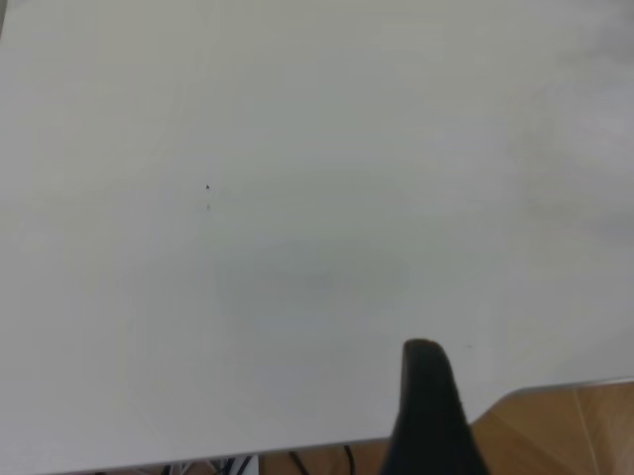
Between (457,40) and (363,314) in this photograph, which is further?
(457,40)

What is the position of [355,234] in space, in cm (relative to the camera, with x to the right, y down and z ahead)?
(2.7, -0.9, 51.2)

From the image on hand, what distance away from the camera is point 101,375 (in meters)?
0.473

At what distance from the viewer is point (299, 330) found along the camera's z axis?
18.90 inches

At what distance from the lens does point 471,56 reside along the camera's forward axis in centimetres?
58.2

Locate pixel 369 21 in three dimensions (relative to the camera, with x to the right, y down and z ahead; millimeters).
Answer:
(46, -223, 607)

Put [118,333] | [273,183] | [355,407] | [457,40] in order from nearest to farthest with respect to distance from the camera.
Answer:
[355,407] → [118,333] → [273,183] → [457,40]

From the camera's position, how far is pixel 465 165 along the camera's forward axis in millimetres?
534

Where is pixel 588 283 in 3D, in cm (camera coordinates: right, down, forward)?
(21.0, 3.1, 48.5)

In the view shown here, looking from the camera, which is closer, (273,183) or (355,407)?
(355,407)

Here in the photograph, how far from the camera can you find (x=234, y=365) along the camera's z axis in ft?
1.545

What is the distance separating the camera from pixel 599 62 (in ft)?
1.877

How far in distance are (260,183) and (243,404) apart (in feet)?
0.628

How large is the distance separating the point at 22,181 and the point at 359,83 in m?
0.319

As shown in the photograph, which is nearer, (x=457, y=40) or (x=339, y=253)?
(x=339, y=253)

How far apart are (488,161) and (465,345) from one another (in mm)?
169

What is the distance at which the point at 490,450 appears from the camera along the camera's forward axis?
1393mm

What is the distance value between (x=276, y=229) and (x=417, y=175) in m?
0.132

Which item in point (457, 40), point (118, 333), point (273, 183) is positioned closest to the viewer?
point (118, 333)

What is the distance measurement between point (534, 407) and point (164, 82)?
1174 millimetres

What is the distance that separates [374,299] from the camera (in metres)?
0.487

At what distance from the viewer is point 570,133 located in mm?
542

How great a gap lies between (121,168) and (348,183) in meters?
0.205
